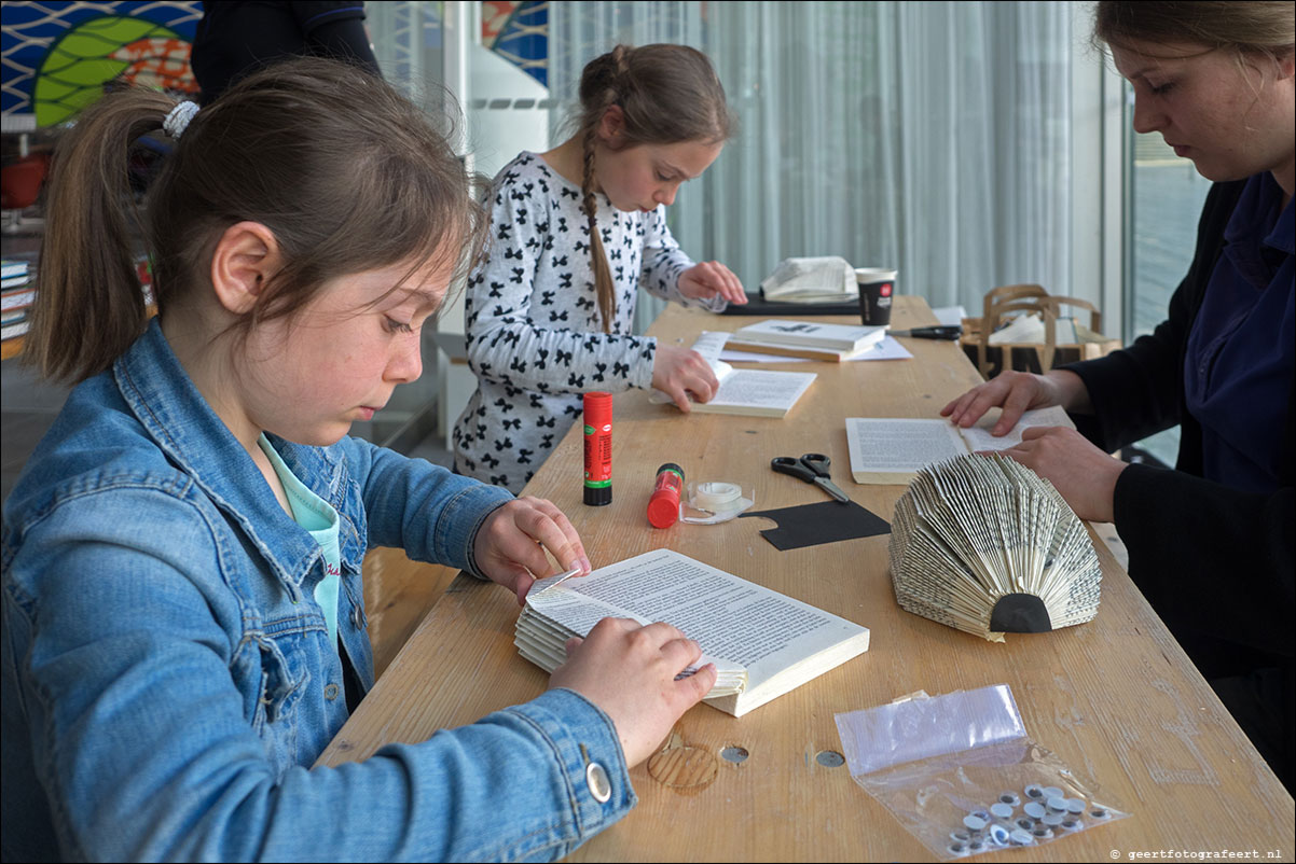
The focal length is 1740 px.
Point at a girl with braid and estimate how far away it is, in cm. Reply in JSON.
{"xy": [590, 262], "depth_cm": 214.4}
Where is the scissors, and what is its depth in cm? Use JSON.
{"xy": [810, 472], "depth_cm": 166.6}
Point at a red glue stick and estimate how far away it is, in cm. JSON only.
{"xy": [597, 448], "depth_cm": 158.1}
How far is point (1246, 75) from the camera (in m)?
1.535
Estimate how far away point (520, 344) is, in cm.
200.0
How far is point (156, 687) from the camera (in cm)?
107.2
